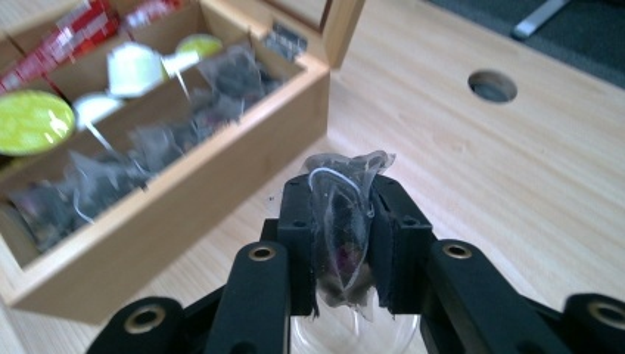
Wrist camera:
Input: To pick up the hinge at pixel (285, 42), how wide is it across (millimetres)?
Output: The hinge at pixel (285, 42): about 21 millimetres.
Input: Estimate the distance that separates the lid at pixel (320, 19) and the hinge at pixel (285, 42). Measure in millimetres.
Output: Looks like 33 millimetres.
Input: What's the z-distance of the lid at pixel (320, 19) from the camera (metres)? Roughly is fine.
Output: The lid at pixel (320, 19) sits about 0.24 metres away.
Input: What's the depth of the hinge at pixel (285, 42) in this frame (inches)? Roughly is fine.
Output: Around 10 inches.
